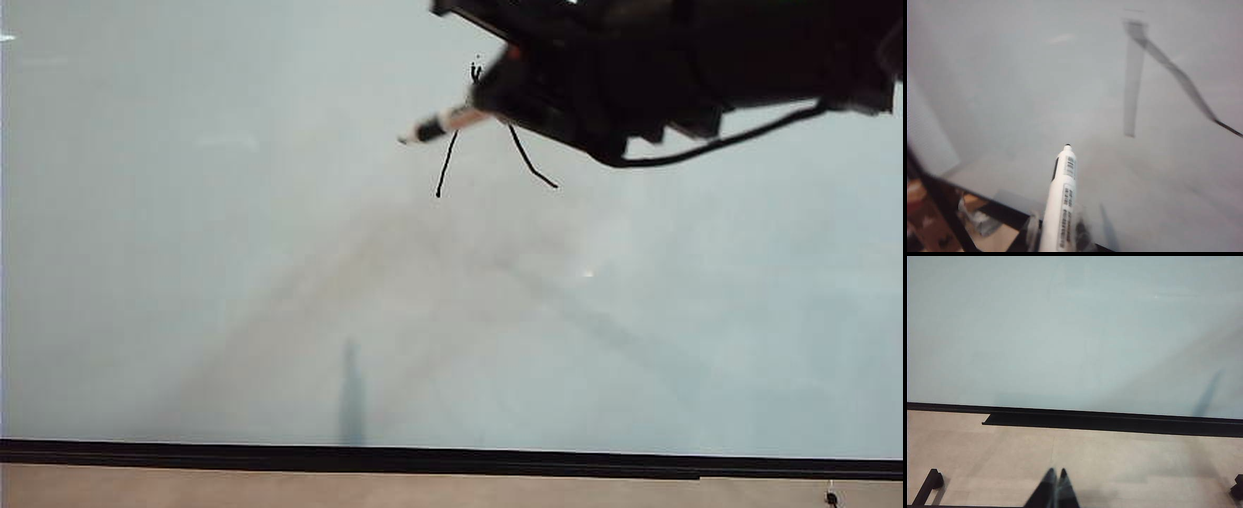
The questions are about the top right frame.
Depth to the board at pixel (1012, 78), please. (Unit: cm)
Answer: About 31 centimeters
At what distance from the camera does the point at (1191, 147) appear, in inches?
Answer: About 9 inches
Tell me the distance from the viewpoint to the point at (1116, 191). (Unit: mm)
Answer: About 302 millimeters
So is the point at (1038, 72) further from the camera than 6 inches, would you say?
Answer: Yes
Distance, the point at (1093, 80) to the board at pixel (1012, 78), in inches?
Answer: About 5 inches
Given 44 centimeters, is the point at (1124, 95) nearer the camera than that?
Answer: Yes
